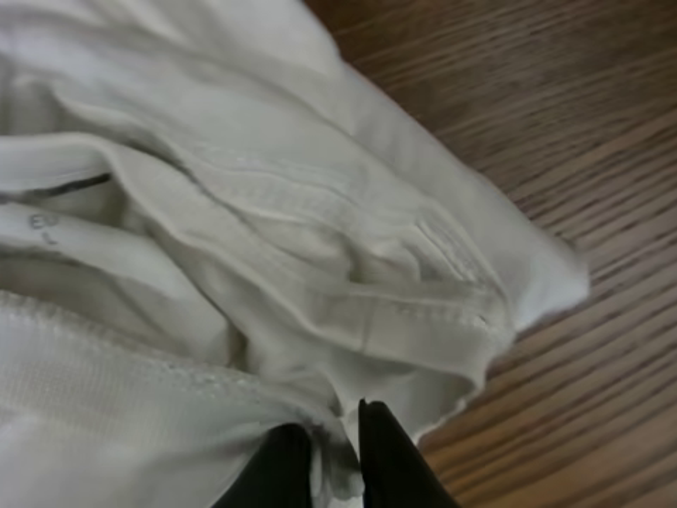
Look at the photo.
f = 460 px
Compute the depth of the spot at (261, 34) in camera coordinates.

roughly 11.8 cm

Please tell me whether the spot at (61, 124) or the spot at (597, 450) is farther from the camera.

the spot at (597, 450)

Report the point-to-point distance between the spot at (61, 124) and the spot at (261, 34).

roughly 5.6 cm

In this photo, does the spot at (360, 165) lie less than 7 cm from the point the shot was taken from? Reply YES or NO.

NO

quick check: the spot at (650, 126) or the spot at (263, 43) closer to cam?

the spot at (263, 43)

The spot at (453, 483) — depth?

roughly 16.1 cm

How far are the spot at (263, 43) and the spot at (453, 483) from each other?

roughly 15.5 cm

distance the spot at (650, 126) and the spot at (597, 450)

roughly 11.8 cm

